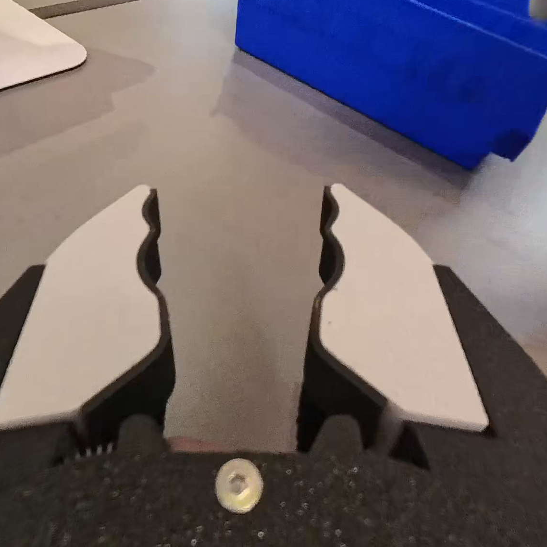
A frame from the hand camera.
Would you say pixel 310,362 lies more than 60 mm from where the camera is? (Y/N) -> Y
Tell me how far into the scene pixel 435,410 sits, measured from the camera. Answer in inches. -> 2.7
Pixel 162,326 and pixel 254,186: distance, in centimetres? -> 20.1
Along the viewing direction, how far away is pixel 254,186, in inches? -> 10.4
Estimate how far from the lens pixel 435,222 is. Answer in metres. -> 0.288
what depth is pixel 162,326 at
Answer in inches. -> 3.0
